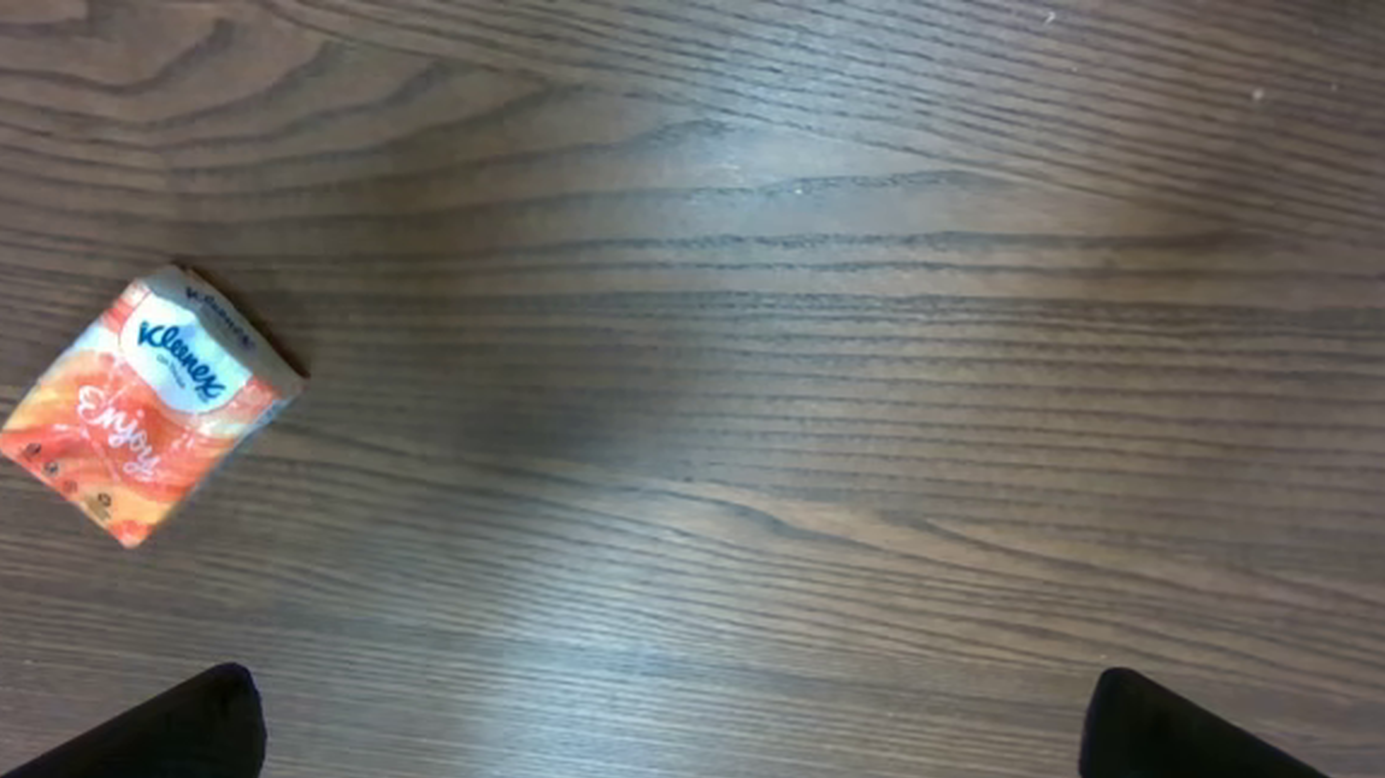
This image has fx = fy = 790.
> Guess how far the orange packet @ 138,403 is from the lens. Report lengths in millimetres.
231mm
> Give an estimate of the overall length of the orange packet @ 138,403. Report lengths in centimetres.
7.8cm
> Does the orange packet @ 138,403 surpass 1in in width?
yes
